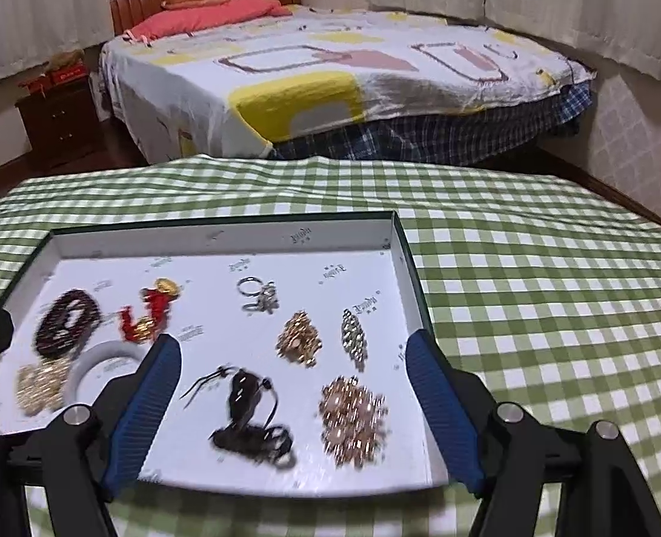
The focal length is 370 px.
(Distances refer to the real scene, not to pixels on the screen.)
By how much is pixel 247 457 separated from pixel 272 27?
4.955 feet

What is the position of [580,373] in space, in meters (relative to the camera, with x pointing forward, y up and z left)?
(0.213, -0.077, -0.179)

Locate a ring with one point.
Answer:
(255, 289)

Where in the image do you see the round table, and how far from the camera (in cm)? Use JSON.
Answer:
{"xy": [575, 289], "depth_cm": 27.3}

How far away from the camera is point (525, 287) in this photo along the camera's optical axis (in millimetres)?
279

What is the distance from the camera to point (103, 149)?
1.79 m

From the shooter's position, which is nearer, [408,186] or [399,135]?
[408,186]

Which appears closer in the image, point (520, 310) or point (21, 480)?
point (21, 480)

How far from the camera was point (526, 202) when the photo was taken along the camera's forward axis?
0.41 metres

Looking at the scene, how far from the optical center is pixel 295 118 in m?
0.51

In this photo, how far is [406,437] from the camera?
192 mm

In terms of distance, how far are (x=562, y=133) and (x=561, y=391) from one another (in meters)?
1.48

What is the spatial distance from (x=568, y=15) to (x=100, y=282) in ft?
5.32

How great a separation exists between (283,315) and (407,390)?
0.332 ft

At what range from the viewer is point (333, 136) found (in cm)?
56.2

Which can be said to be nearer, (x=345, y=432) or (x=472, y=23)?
(x=345, y=432)

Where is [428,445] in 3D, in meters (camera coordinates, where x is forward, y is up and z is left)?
(0.186, -0.098, -0.056)

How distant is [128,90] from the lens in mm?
1086

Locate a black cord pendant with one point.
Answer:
(250, 414)

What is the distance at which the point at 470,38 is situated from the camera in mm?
1028
